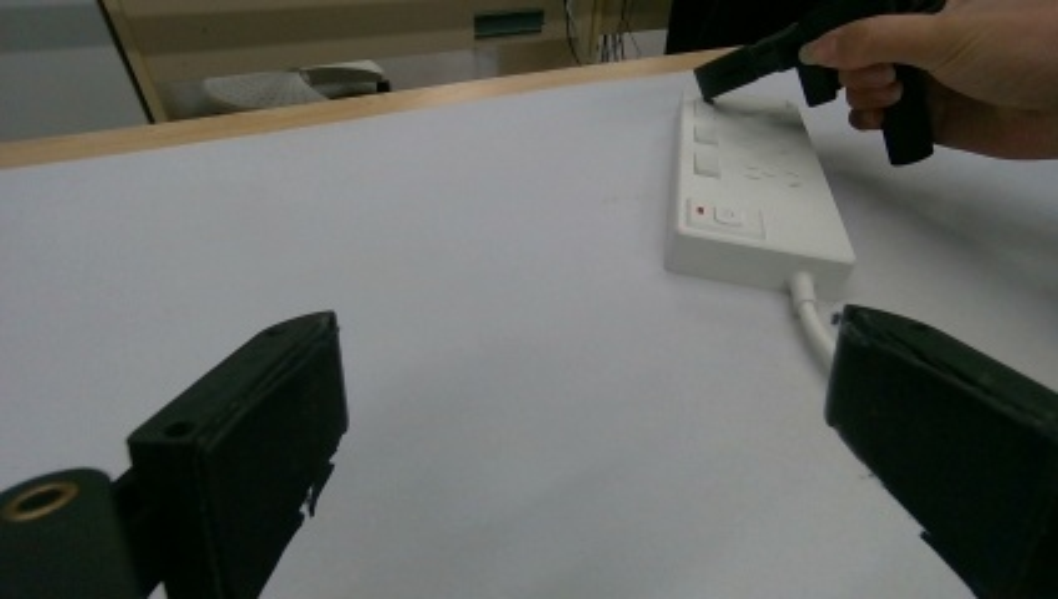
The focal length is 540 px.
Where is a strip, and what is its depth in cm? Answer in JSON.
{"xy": [749, 208], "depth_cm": 28.3}
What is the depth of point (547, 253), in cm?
28.5
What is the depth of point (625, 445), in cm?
19.7
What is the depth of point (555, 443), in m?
0.197
